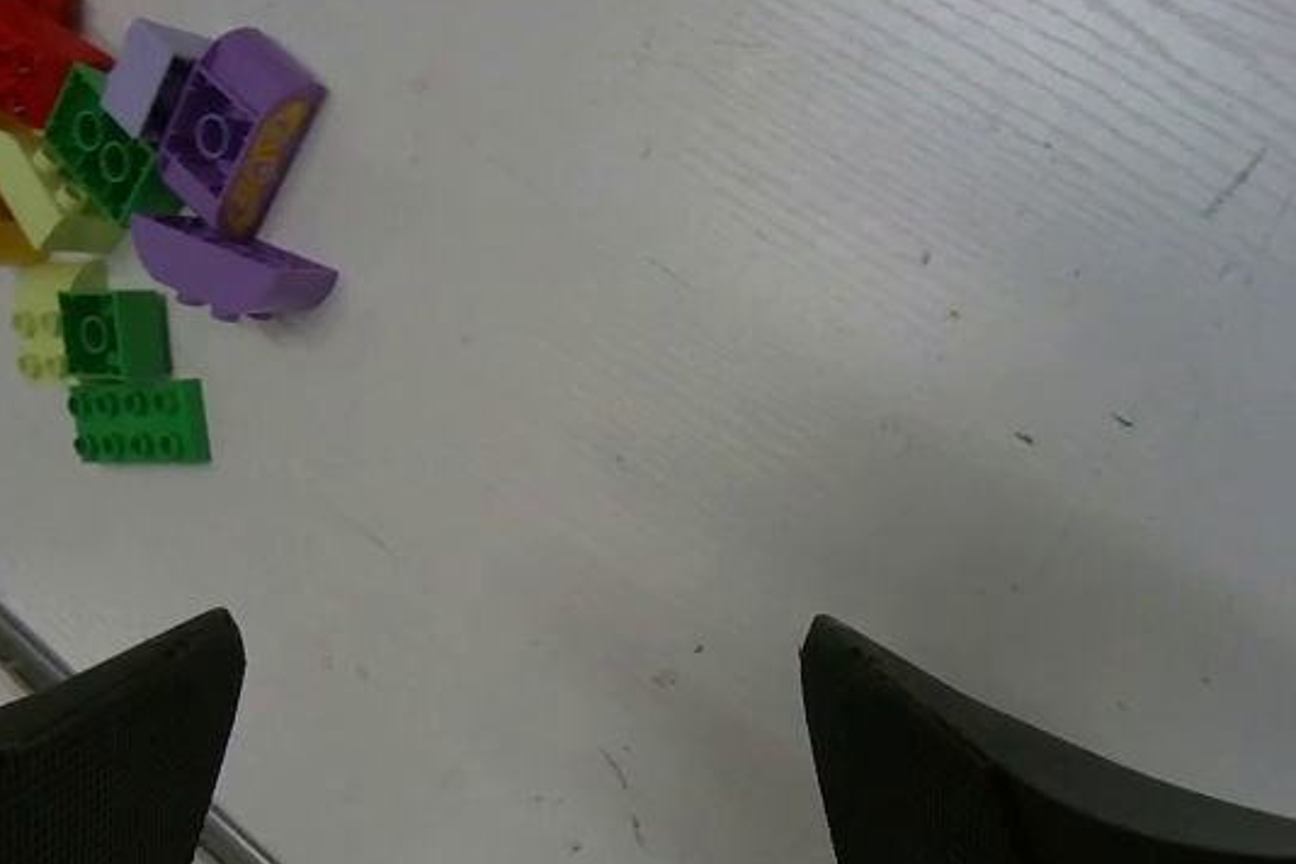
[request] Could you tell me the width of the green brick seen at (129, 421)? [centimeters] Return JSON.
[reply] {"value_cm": 2.9}
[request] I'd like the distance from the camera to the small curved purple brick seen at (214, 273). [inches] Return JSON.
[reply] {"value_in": 11.9}
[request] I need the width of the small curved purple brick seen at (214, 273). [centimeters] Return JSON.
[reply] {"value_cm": 2.5}
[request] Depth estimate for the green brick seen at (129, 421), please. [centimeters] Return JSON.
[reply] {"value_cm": 36.6}
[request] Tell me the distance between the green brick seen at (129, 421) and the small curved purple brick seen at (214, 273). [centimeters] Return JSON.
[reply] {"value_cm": 9.3}
